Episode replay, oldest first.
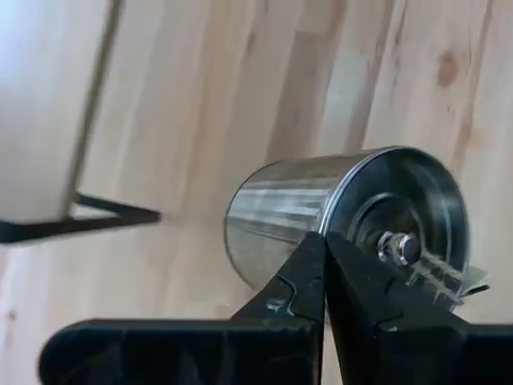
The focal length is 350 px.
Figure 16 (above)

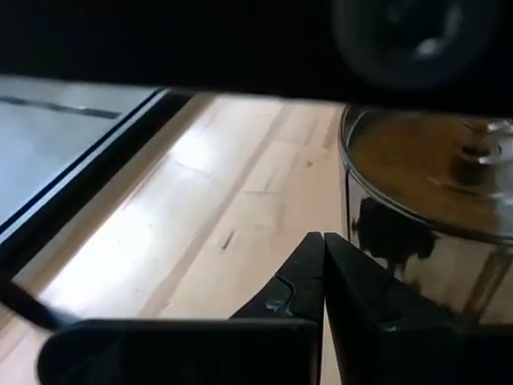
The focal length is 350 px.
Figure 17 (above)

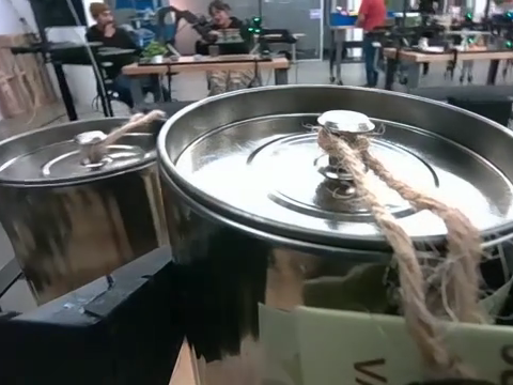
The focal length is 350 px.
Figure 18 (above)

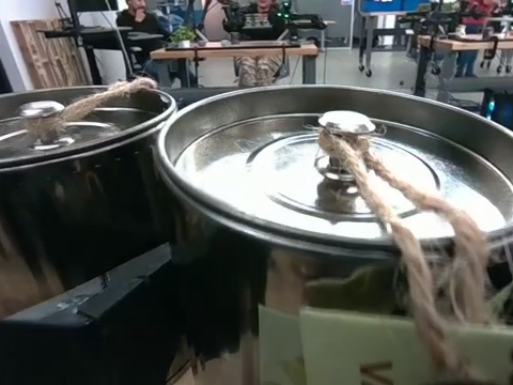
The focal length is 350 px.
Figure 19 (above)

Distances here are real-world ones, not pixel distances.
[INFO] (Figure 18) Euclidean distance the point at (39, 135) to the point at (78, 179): 0.058 m
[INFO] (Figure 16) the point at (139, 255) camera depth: 0.346 m
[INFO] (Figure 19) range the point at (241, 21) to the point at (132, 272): 2.759 m
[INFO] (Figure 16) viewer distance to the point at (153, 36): 0.351 m
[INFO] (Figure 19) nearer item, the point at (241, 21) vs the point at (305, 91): the point at (305, 91)
